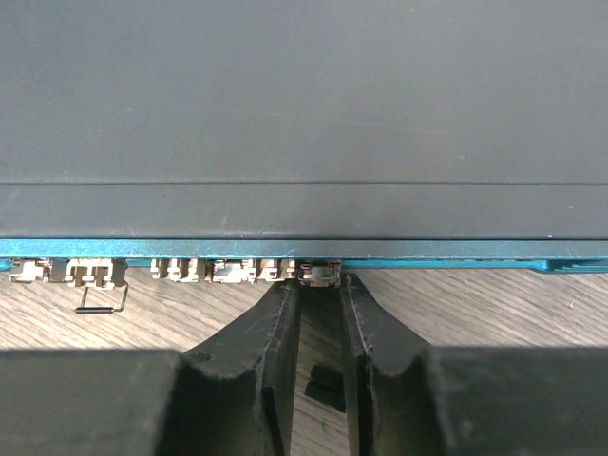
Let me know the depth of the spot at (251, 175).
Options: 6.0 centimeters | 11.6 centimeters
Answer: 11.6 centimeters
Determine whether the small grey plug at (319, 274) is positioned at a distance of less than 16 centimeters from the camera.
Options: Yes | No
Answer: Yes
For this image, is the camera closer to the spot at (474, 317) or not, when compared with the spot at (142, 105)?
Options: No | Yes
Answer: No
